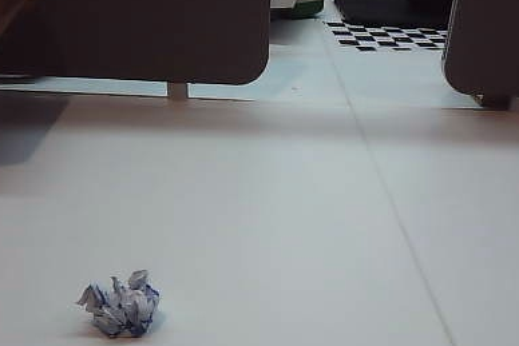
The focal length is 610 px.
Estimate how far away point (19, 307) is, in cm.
35.7
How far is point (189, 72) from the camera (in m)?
0.679
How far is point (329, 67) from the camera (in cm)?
85.8
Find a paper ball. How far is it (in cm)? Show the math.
Pixel: (119, 306)
Edge pixels: (91, 318), (160, 296)
Span in pixels = √((160 - 91)² + (318 - 296)²) = 72 px
True span ≈ 3.9 cm
Depth = focal length · true span / span in pixels = 610 · 3.9 / 72 = 33.0 cm
